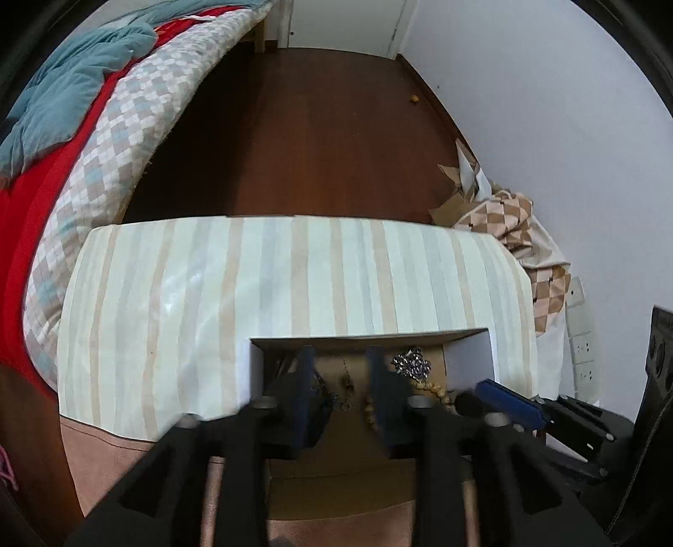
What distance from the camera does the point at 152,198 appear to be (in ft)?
2.312

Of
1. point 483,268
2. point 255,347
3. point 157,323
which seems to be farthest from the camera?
point 483,268

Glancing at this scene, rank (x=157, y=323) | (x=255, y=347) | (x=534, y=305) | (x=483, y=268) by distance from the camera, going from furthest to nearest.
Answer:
(x=534, y=305), (x=483, y=268), (x=157, y=323), (x=255, y=347)

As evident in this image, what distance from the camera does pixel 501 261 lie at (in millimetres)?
278

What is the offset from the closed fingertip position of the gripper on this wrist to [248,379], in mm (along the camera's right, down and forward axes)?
(-50, 18, 2)

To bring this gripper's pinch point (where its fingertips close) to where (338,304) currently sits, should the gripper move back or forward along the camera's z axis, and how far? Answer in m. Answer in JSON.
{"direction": "forward", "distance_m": 0.102}

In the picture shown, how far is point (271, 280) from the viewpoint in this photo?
227 millimetres

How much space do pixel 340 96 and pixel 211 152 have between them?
736 millimetres

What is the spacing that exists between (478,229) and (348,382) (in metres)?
0.532

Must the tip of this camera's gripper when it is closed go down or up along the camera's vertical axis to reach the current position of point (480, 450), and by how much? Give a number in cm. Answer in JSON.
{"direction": "down", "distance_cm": 1.8}

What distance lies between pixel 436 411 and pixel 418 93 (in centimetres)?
179.1

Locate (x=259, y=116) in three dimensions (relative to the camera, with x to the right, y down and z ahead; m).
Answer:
(-0.351, -0.744, 0.922)

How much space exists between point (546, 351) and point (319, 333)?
0.713m

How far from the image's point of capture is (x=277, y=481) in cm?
16.4

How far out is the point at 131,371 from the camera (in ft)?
0.564

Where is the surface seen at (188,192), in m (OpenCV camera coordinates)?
(-0.516, -0.318, 0.738)

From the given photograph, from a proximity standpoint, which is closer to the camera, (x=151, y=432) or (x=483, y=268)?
(x=151, y=432)

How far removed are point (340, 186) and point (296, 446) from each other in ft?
2.864

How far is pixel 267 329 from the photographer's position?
0.696 feet

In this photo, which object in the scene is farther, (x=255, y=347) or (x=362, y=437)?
(x=362, y=437)

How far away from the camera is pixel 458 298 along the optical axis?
0.838 ft

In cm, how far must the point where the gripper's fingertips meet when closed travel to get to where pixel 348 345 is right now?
5.2

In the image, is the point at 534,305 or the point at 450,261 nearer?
the point at 450,261

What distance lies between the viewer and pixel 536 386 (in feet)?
0.779

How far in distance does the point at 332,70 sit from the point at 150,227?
160.4 cm

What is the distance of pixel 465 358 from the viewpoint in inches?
7.76

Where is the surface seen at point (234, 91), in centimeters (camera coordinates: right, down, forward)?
(-54.7, -101.4, 98.0)
